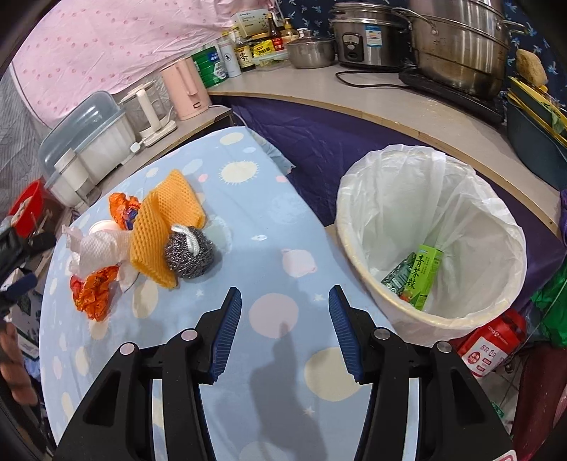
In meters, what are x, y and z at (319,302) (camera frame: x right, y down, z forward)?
(0.034, 0.062, 0.207)

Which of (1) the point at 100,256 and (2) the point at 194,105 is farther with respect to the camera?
(2) the point at 194,105

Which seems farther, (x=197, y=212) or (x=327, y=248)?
(x=197, y=212)

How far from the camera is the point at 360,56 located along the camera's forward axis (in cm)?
47.5

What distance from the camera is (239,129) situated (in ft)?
1.489

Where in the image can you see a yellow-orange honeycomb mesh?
(159, 227)

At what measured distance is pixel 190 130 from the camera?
0.600 m

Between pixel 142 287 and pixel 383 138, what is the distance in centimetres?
53.0

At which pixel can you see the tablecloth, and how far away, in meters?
[269, 227], 0.270 meters

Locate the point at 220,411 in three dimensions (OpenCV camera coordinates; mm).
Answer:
(-61, 162, 153)

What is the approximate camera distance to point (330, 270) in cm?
22.6

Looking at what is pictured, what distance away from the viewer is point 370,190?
28.5cm

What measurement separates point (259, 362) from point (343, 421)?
0.315ft

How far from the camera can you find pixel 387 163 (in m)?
0.270

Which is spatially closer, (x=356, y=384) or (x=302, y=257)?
(x=356, y=384)

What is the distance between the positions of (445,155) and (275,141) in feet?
2.021

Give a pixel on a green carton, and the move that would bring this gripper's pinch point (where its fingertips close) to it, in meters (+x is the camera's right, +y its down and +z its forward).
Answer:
(421, 280), offset (0.239, 0.038, 0.199)

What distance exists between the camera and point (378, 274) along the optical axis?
0.392 m

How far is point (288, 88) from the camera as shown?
1.584ft

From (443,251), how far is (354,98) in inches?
13.90
